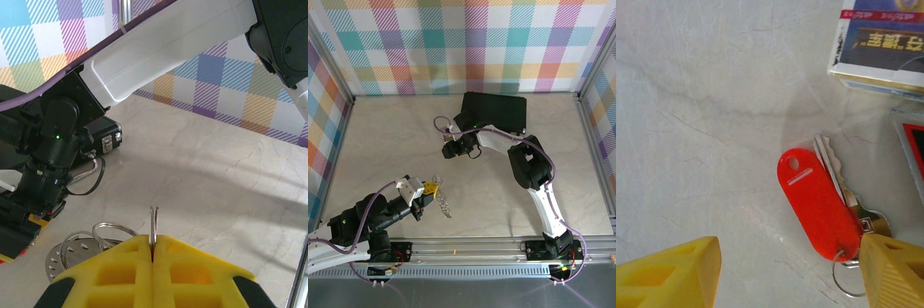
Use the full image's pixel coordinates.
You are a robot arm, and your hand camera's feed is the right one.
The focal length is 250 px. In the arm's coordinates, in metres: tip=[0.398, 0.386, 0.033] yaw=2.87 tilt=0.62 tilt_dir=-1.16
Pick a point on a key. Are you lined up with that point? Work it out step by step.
Key: pixel (836, 168)
Where the gripper would land, going straight down: (805, 236)
Gap right in the image ≈ 0.014 m
Gap up in the image ≈ 0.030 m
Image right, in the arm's axes = (cos(yaw), sin(yaw)) = (cos(2.87), sin(2.87)) = (-0.963, 0.268)
Image up, in the arm's axes = (-sin(yaw), cos(yaw)) = (-0.268, -0.963)
Move = gap right × image right + gap up × image up = 0.014 × (-0.963, 0.268) + 0.030 × (-0.268, -0.963) = (-0.022, -0.025) m
Target = tip + move = (0.398, 0.386) + (-0.022, -0.025) = (0.376, 0.361) m
Length of the move = √((-0.022)² + (-0.025)²) = 0.033 m
Lined up (within 0.02 m)? 0.033 ≥ 0.02, so no
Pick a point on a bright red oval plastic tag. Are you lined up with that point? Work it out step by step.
Bright red oval plastic tag: pixel (815, 204)
Where the gripper would land, going straight down: (805, 236)
Gap right in the image ≈ 0.007 m
Gap up in the image ≈ 0.015 m
Image right, in the arm's axes = (cos(yaw), sin(yaw)) = (cos(2.87), sin(2.87)) = (-0.963, 0.268)
Image up, in the arm's axes = (-sin(yaw), cos(yaw)) = (-0.268, -0.963)
Move = gap right × image right + gap up × image up = 0.007 × (-0.963, 0.268) + 0.015 × (-0.268, -0.963) = (-0.011, -0.013) m
Target = tip + move = (0.398, 0.386) + (-0.011, -0.013) = (0.387, 0.373) m
Length of the move = √((-0.011)² + (-0.013)²) = 0.017 m
Lined up (within 0.02 m)? 0.017 < 0.02, so yes
